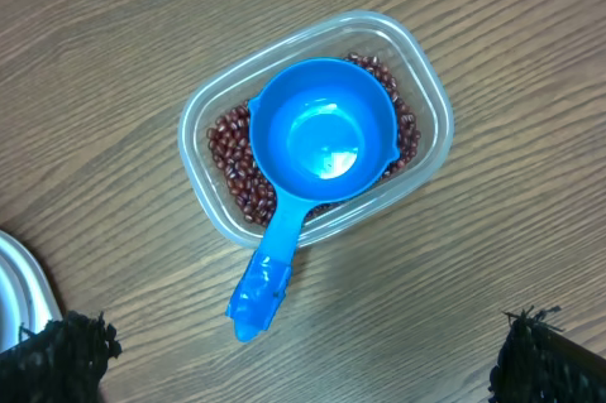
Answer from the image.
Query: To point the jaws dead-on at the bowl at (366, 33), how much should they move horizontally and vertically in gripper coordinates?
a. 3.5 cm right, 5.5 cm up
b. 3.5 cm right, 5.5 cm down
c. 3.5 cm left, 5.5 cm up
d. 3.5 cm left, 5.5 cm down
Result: a. 3.5 cm right, 5.5 cm up
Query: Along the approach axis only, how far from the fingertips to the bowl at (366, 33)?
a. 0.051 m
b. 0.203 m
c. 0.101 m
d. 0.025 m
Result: b. 0.203 m
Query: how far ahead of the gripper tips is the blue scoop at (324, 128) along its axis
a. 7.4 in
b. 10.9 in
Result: a. 7.4 in
